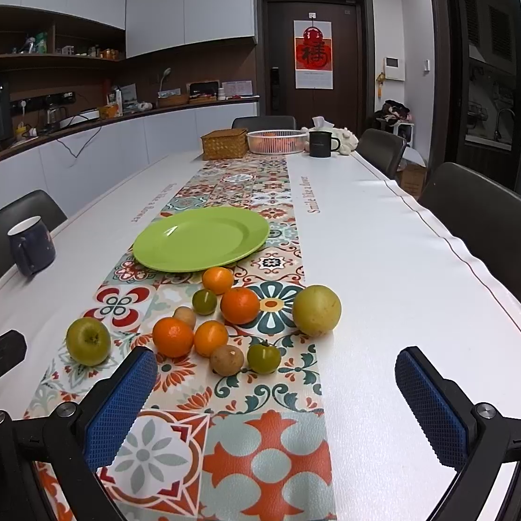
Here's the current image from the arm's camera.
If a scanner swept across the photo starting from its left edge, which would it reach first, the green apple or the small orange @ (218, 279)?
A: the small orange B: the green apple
B

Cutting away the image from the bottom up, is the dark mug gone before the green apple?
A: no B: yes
A

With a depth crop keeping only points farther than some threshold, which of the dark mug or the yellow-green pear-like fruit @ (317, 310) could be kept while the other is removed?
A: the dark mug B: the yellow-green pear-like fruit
A

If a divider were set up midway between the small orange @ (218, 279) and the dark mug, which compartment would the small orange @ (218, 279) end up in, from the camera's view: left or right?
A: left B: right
A

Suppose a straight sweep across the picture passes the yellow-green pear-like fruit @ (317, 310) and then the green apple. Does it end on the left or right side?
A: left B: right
A

